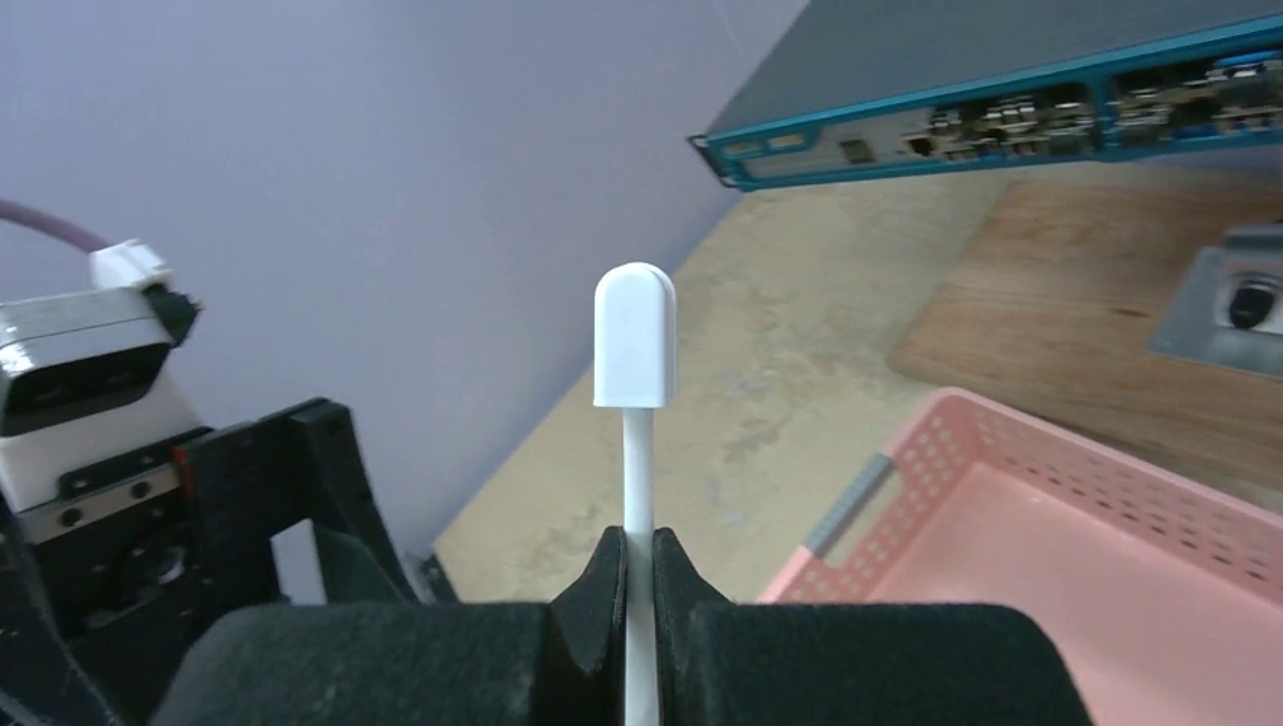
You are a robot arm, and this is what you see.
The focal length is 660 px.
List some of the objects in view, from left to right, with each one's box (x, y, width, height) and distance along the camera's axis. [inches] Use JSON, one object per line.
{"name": "gray metal device", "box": [690, 0, 593, 191], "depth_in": 11.7}
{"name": "pink plastic basket", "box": [761, 389, 522, 337], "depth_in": 14.6}
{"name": "wooden cutting board", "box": [890, 182, 393, 308], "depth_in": 19.9}
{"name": "gray metal device", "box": [1150, 225, 133, 153], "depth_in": 15.7}

